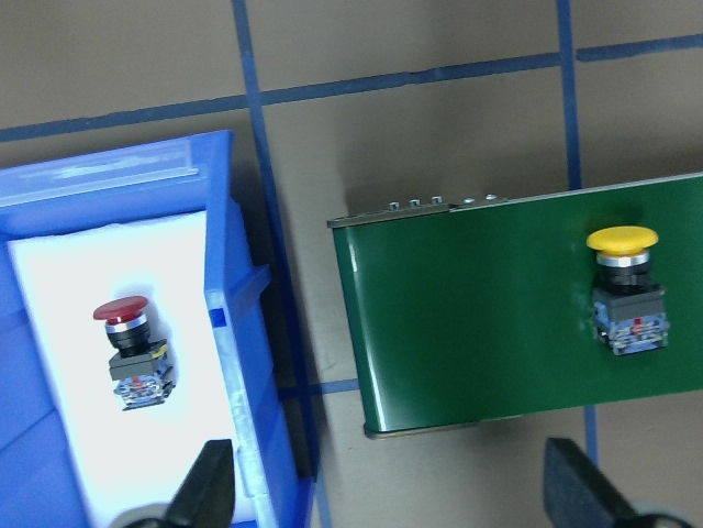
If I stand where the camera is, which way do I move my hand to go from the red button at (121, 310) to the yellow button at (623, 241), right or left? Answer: right
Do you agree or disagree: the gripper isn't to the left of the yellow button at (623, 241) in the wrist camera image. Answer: disagree
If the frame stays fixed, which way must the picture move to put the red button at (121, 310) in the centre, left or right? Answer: right
